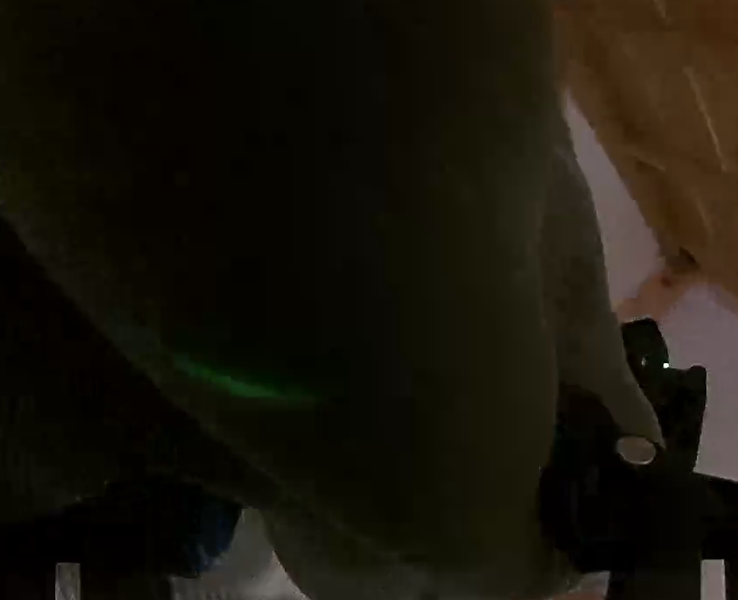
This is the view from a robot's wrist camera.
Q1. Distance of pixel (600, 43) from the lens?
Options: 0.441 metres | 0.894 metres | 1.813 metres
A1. 0.894 metres

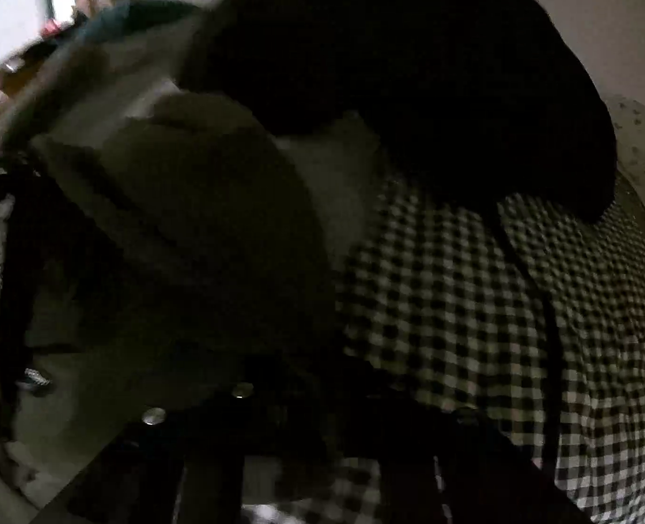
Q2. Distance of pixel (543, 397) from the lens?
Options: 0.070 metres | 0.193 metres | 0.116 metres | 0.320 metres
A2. 0.116 metres

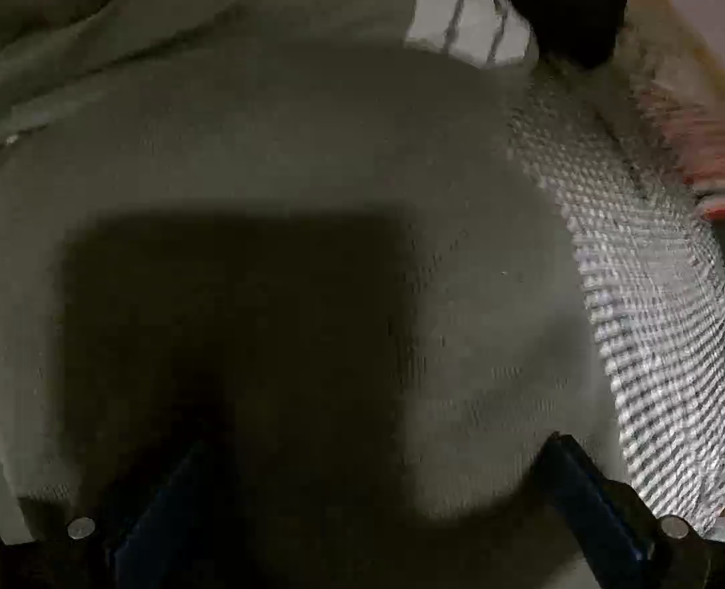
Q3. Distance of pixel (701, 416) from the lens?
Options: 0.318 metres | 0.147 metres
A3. 0.318 metres

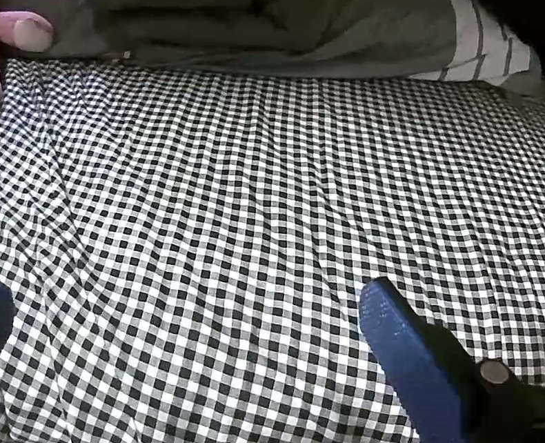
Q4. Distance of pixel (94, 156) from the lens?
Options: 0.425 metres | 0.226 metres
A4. 0.425 metres

